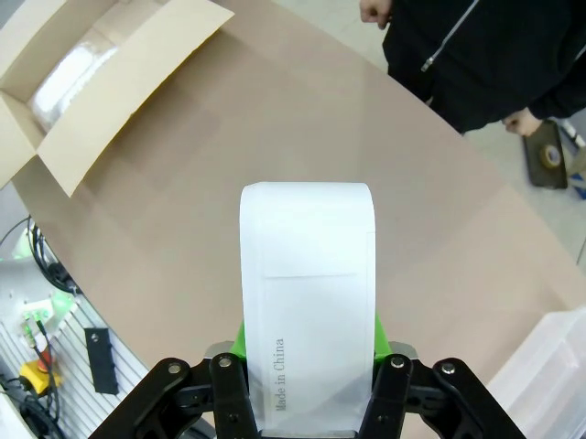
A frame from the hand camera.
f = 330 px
Depth comparison between point (532, 139) and point (194, 16): which is farther?
point (532, 139)
i need the depth for the clock at (308, 293)
10.1 cm
Depth to the box at (138, 65), please.
39.0 cm
Which one is more distant from the lens: point (9, 262) or point (548, 225)?
point (548, 225)
What distance separates point (560, 209) from the camera?
132.2 cm
